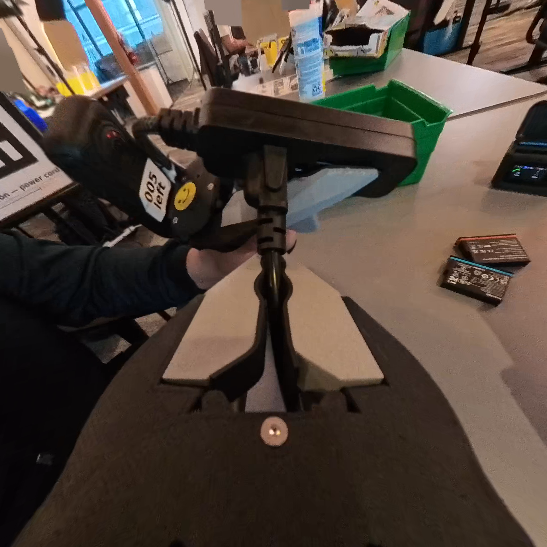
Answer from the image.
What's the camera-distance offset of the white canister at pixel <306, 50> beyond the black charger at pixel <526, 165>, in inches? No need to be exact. 14
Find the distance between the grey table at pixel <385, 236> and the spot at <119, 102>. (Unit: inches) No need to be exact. 111
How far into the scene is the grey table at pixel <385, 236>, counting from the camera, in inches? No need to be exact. 13
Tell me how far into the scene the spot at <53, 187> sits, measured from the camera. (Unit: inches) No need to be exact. 23
